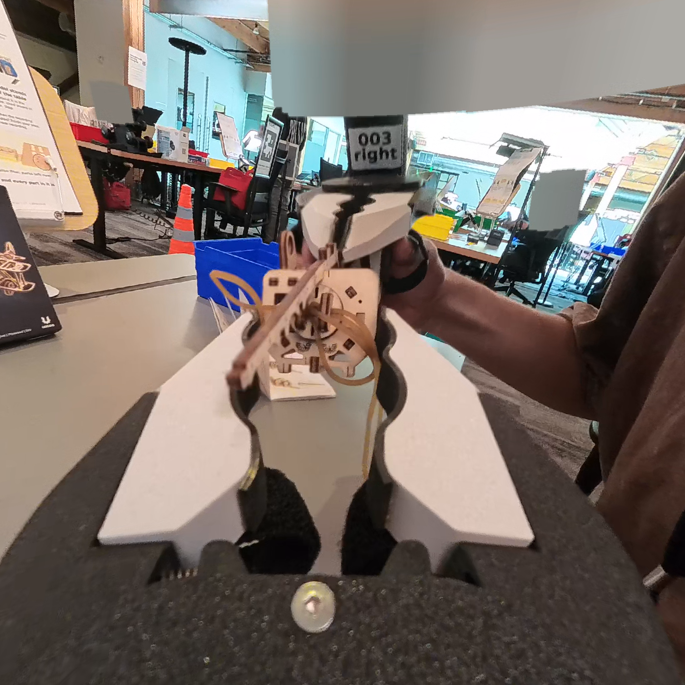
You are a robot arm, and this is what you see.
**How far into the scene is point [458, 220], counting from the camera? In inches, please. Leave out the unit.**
111.8

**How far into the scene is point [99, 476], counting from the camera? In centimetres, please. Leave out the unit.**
6.8

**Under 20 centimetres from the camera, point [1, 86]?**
nope

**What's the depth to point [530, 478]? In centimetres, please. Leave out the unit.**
7.4

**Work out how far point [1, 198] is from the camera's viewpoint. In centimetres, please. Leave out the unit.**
41.6

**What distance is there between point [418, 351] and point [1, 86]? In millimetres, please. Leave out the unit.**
694

